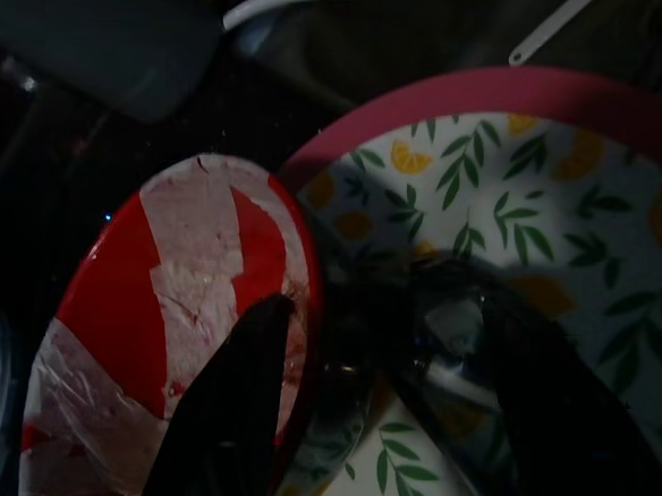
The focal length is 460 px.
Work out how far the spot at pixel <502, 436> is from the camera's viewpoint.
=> 11.3 cm
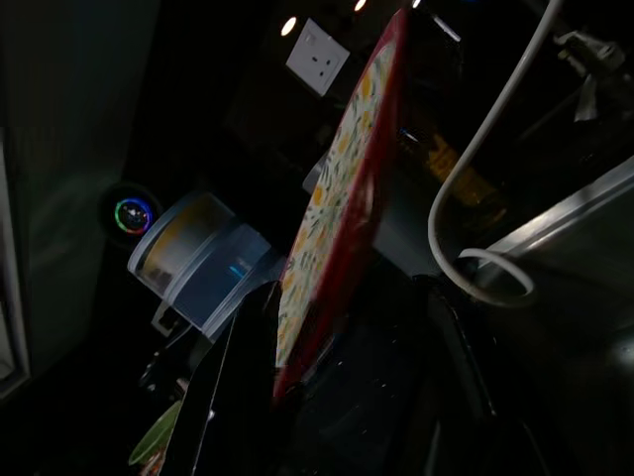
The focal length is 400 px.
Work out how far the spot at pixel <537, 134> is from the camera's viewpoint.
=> 53.6 cm
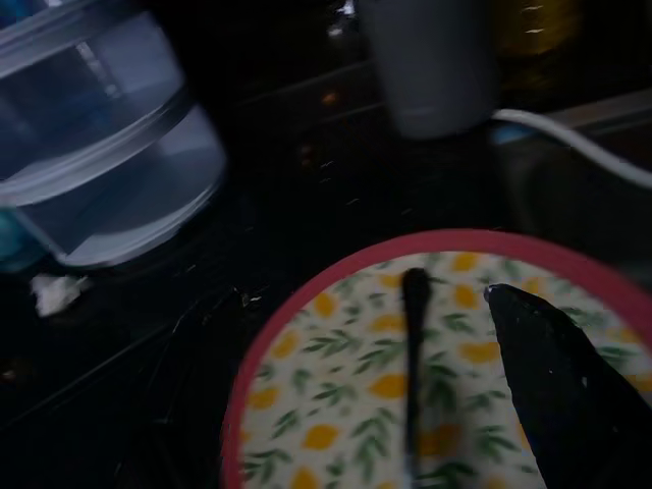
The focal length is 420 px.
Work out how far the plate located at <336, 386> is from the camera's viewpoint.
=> 22.3 cm
